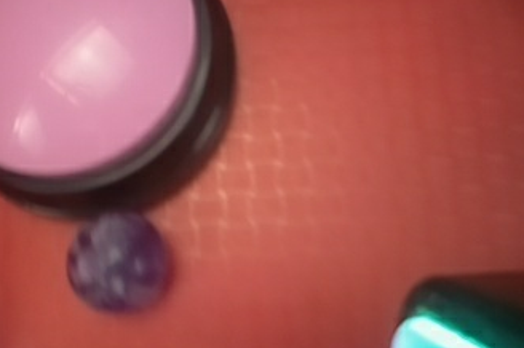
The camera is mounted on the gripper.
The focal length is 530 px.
Input: Should the purple button go down or up in the frame in order to reach the small purple ball?
a. down b. up
Output: a
Input: is the small purple ball less than 11 mm across
a. No b. Yes
Output: a
